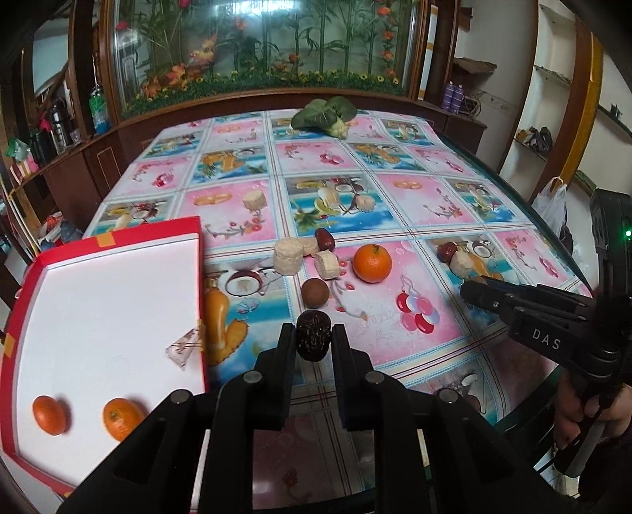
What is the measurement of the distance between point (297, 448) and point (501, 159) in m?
1.62

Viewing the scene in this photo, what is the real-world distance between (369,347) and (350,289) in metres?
0.06

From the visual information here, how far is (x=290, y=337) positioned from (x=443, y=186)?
390 millimetres

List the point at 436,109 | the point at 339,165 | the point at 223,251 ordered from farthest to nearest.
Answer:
the point at 436,109 → the point at 339,165 → the point at 223,251

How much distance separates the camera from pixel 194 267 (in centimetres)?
21.5

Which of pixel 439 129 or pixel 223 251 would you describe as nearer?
pixel 223 251

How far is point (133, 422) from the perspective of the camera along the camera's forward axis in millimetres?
98

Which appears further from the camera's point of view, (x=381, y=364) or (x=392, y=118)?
(x=392, y=118)

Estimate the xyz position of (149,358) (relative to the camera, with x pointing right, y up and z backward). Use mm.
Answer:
(-128, -71, -148)

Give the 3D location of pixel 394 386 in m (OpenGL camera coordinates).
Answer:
(0.027, -0.041, -0.073)

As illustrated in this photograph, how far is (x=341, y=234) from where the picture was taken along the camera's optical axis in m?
0.26

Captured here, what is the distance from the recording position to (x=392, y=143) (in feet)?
1.58

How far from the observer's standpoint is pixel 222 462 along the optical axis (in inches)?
1.67

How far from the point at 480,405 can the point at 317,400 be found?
13.2 cm

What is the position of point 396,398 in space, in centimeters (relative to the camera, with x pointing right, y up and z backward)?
(2.7, -4.2, -6.7)

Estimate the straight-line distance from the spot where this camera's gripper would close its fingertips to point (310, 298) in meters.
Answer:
0.06

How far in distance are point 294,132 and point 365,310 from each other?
44.7cm

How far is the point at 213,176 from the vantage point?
338 mm

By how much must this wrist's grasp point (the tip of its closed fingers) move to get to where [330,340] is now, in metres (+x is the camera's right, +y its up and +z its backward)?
(0.009, -0.002, 0.009)

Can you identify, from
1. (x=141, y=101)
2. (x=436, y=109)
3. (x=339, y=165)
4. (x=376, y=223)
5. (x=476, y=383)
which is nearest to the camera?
(x=476, y=383)

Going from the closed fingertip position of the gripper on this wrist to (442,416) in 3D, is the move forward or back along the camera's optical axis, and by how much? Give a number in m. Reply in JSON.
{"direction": "back", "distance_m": 0.074}

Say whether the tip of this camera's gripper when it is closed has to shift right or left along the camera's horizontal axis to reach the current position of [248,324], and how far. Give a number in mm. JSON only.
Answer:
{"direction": "left", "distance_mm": 52}

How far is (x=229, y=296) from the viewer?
202 mm

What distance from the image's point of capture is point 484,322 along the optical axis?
0.623 ft

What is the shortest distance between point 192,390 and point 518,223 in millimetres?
520

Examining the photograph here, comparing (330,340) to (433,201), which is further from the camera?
(433,201)

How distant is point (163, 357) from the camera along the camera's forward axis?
0.498 feet
